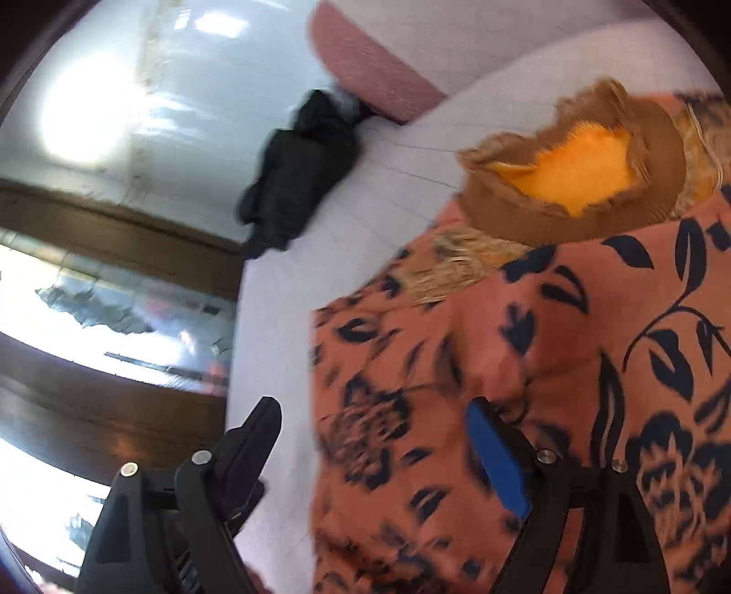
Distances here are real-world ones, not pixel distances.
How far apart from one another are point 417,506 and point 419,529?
0.050ft

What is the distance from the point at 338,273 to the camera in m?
0.332

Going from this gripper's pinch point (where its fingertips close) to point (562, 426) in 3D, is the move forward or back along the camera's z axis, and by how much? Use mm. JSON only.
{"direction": "back", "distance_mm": 34}

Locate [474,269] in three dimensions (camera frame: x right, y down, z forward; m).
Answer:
(0.067, -0.033, 0.171)

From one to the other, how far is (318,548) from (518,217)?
290mm

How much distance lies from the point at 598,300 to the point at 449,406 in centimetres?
9.7

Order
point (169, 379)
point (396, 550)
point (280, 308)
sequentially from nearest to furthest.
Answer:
point (396, 550) < point (280, 308) < point (169, 379)

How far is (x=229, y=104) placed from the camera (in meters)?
0.525

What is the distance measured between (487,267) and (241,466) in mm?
164

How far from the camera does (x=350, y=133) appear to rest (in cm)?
32.0

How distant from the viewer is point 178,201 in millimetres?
842

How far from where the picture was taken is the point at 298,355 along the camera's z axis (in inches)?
14.34

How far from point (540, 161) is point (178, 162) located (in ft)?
3.437

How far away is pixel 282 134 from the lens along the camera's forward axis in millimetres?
373

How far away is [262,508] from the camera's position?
0.357 meters

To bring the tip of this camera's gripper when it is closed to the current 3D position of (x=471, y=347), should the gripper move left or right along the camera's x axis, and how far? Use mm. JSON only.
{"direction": "right", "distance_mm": 54}

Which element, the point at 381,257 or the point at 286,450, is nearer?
the point at 381,257

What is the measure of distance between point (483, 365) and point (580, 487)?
8.6 cm

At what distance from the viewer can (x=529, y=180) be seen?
14.3 cm

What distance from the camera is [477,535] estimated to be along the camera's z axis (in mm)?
104

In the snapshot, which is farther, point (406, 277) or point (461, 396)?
point (406, 277)

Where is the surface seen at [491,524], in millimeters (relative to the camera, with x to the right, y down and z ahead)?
(59, 99, 102)

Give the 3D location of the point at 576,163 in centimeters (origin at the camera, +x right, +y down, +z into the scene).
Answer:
(12.6, -9.6, 11.6)

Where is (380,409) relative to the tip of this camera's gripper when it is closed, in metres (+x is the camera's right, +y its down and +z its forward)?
(0.006, 0.024, 0.056)

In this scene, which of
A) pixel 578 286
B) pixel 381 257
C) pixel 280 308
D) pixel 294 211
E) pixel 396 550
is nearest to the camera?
pixel 578 286

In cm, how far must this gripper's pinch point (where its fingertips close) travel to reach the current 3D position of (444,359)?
5.4

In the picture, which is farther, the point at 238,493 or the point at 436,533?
the point at 436,533
